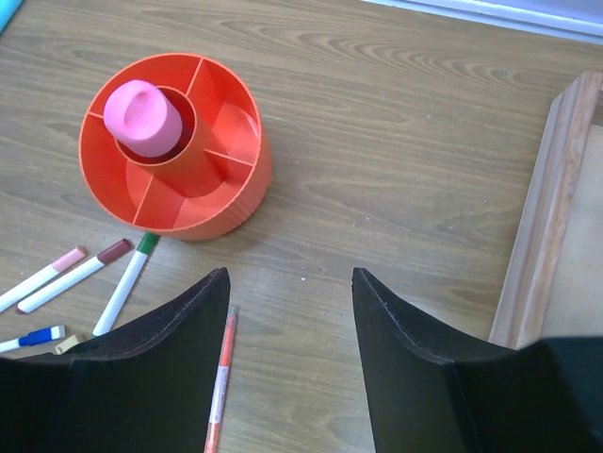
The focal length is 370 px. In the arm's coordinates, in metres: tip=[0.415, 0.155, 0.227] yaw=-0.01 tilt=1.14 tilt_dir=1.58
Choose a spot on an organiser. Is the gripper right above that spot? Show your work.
Organiser: pixel (226, 208)
Spot straight below the gripper: (307, 307)
Offset right in the picture ≈ -0.057 m
Offset up in the picture ≈ 0.069 m
Picture right, in the arm's axes = (cos(yaw), sin(yaw)) = (cos(-0.01), sin(-0.01)) = (1.000, -0.010)
Picture up, in the arm's axes = (-sin(yaw), cos(yaw)) = (0.010, 1.000)
Move = offset right × picture right + offset up × picture up = -0.057 × (1.000, -0.010) + 0.069 × (0.010, 1.000) = (-0.056, 0.070) m
Goal = tip + move = (0.415, 0.155) + (-0.056, 0.070) = (0.359, 0.225) m
Distance to move = √((-0.056)² + 0.070²) = 0.090 m
Lined up (within 0.02 m)? 0.090 ≥ 0.02, so no
